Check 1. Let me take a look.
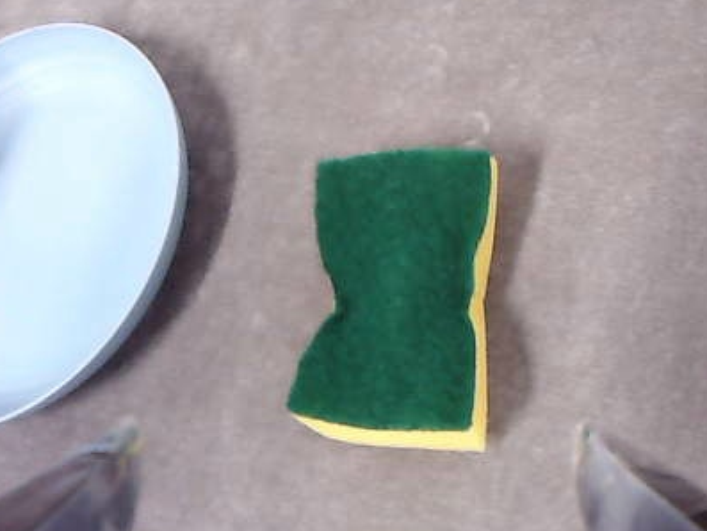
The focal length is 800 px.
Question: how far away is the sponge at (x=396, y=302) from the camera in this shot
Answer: I'd estimate 27.2 cm.

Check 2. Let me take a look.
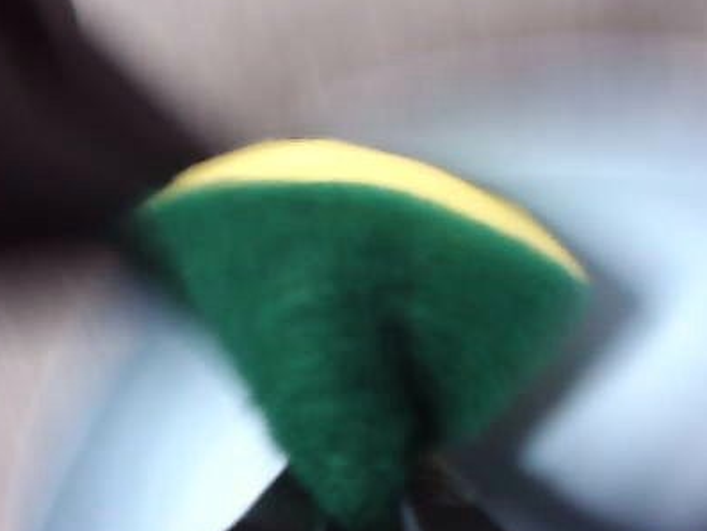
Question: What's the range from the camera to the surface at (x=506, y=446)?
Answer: Roughly 23.3 cm from the viewpoint.

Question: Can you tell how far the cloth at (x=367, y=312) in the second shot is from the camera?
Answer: It's about 12.2 cm away.

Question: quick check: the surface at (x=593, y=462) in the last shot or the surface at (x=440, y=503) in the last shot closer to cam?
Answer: The surface at (x=440, y=503) in the last shot, it seems.

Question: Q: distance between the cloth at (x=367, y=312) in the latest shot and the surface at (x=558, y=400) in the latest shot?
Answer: Estimated: 12.6 cm.

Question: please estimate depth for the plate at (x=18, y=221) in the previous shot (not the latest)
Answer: Around 40.3 cm.

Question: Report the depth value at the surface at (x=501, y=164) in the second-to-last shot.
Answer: 30.9 cm from the camera.

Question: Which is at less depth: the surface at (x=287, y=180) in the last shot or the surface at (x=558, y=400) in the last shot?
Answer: The surface at (x=287, y=180) in the last shot is in front.

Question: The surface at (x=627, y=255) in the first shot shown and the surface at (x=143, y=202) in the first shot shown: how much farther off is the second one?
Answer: About 9.3 cm.

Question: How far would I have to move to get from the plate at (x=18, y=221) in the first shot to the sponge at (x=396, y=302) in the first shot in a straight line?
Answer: It's about 22.6 cm.

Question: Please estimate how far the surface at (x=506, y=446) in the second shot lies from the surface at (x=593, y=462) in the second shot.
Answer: About 2.5 cm.

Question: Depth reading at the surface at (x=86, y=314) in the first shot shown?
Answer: Depth: 36.6 cm.

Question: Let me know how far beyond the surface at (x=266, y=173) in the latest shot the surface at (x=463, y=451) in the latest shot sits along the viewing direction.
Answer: Around 7.8 cm, I think.

